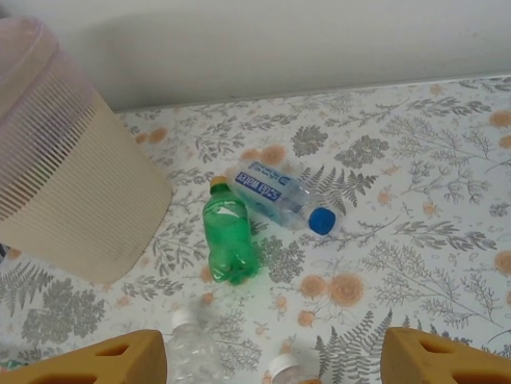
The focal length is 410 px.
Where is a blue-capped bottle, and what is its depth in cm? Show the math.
Location: (273, 193)
Endpoints: (270, 218), (293, 177)
Size in pixels = √((293 - 270)² + (218 - 177)²) = 47 px
True size ≈ 6.2 cm
Depth = focal length · true size / size in pixels = 410 · 6.2 / 47 = 54.1 cm
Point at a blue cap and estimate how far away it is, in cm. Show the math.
Location: (322, 219)
Endpoints: (314, 231), (329, 210)
Size in pixels = √((329 - 314)² + (231 - 210)²) = 26 px
True size ≈ 3.2 cm
Depth = focal length · true size / size in pixels = 410 · 3.2 / 26 = 50.5 cm
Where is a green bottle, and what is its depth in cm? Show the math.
Location: (232, 260)
Endpoints: (206, 235), (250, 226)
Size in pixels = √((250 - 206)² + (235 - 226)²) = 45 px
True size ≈ 5.9 cm
Depth = focal length · true size / size in pixels = 410 · 5.9 / 45 = 53.8 cm
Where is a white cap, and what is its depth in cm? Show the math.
Location: (285, 361)
Endpoints: (269, 370), (294, 357)
Size in pixels = √((294 - 269)² + (370 - 357)²) = 28 px
True size ≈ 2.8 cm
Depth = focal length · true size / size in pixels = 410 · 2.8 / 28 = 41.0 cm
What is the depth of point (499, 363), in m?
0.07
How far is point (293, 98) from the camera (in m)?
0.69
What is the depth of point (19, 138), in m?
0.43
